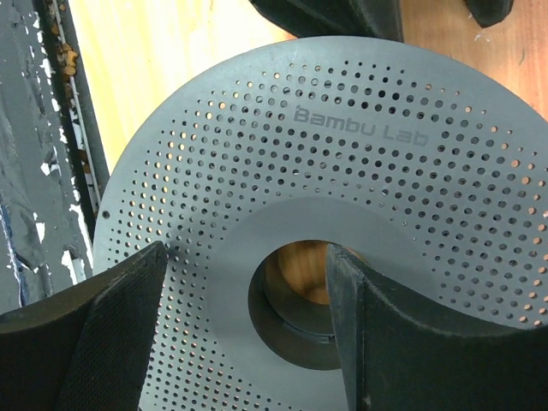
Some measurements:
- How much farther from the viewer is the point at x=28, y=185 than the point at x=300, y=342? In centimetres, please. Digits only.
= 8.0
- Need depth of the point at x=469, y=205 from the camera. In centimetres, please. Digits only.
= 12.3
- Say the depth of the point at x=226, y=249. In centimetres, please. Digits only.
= 14.5
